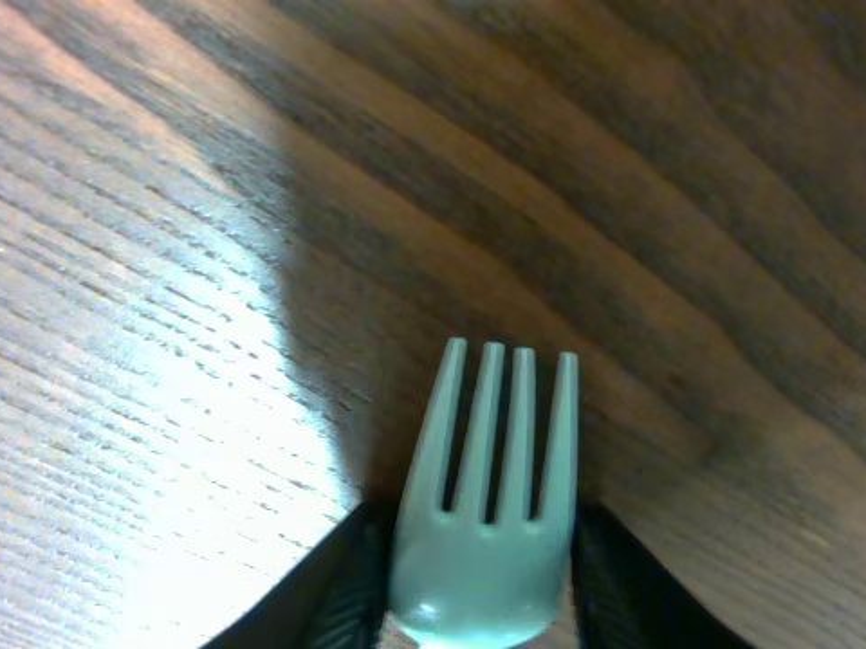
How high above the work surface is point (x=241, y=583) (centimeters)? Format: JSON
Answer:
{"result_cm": 0.0}
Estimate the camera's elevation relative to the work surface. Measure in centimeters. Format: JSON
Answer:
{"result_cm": 7.1}
